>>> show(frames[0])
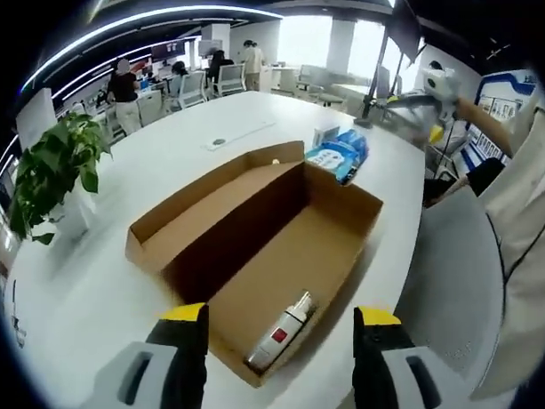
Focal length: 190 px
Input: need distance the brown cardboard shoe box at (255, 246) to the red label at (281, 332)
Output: 14.3 cm
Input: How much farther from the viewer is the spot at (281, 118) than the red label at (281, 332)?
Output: 54.1 cm
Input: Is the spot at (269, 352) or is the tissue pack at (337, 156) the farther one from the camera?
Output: The tissue pack at (337, 156)
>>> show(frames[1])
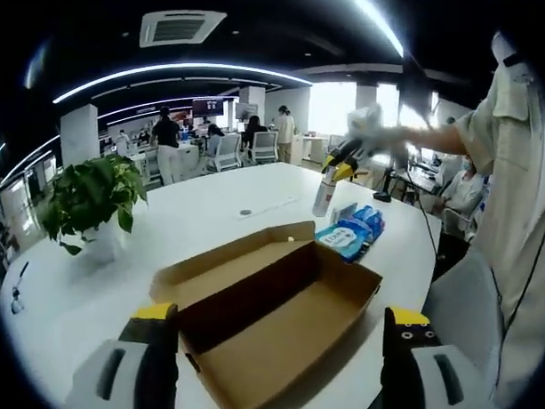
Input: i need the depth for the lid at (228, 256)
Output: 40.6 cm
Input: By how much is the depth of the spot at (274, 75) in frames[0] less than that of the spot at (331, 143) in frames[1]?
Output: 69.2 cm
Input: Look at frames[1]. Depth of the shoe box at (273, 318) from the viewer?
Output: 28.1 cm
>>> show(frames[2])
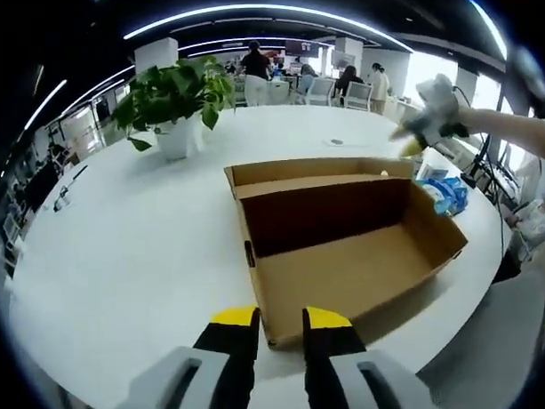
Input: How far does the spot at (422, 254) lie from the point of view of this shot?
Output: 23.7 cm
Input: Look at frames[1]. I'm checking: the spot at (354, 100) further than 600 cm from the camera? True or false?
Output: False
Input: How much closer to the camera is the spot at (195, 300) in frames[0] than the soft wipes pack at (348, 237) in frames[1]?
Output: 21.3 cm
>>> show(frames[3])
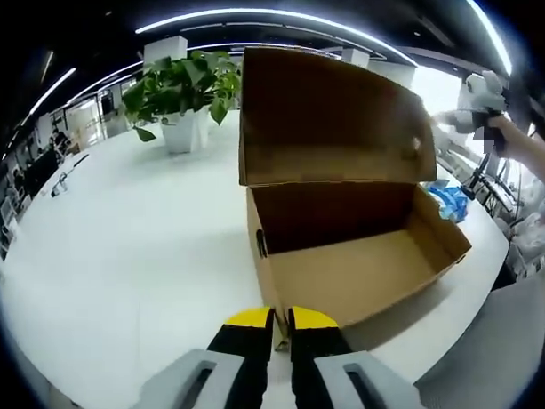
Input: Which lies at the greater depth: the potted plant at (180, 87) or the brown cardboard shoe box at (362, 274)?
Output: The potted plant
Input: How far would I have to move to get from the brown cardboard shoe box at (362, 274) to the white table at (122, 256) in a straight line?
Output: 35.8 cm
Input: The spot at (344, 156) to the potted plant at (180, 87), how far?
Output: 37.5 cm
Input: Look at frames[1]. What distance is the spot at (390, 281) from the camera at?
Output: 34.5 cm
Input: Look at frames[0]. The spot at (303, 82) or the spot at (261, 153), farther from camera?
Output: The spot at (303, 82)
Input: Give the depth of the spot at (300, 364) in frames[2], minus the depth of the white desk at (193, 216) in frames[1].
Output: -47.8 cm
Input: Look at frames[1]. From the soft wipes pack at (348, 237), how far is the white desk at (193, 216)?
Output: 51.0 cm
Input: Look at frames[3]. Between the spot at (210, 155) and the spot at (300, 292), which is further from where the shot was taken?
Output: The spot at (210, 155)
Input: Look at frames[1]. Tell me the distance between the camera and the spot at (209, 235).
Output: 52.0 cm
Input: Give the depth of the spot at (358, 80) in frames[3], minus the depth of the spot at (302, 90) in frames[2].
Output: -219.8 cm
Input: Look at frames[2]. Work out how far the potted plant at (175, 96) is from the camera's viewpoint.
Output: 33.3 cm
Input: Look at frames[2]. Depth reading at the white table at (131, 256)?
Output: 24.8 cm
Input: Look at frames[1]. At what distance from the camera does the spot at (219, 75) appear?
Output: 408.3 cm
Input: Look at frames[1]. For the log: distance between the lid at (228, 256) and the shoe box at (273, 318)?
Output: 17.8 cm
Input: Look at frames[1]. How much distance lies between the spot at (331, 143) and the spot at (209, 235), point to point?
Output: 459.1 cm
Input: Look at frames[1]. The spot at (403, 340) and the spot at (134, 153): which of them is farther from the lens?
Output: The spot at (134, 153)
